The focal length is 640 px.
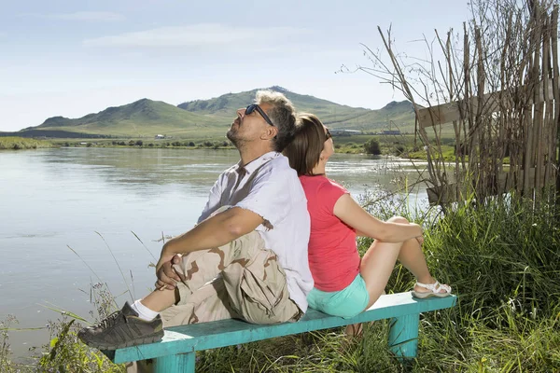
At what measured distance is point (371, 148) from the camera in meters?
31.0

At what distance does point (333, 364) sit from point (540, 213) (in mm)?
2105

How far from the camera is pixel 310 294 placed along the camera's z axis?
2783 mm

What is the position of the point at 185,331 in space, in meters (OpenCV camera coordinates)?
(-0.35, 0.54, 2.37)

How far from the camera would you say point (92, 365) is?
3.20 metres

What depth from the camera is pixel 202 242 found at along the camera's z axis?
2.20 metres

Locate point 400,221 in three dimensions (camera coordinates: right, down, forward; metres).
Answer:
(0.55, 0.16, 2.89)

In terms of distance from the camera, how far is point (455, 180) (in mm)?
5164

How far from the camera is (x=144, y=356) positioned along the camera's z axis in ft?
7.23

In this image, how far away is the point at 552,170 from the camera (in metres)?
5.18

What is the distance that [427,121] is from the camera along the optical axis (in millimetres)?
5141

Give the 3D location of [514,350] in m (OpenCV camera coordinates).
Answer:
(1.07, 0.74, 2.89)

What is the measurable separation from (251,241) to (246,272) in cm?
11

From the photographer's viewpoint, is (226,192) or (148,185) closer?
(226,192)

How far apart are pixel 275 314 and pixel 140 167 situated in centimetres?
1930

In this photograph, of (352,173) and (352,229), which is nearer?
(352,229)

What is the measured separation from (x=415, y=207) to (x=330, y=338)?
206 centimetres

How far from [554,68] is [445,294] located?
282cm

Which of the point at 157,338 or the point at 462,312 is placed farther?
the point at 462,312

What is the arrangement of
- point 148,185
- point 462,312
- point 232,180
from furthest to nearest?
1. point 148,185
2. point 462,312
3. point 232,180

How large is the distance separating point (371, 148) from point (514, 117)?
26.1 meters

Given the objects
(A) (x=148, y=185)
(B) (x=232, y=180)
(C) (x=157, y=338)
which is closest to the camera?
(C) (x=157, y=338)

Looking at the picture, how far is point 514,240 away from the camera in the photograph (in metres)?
3.89
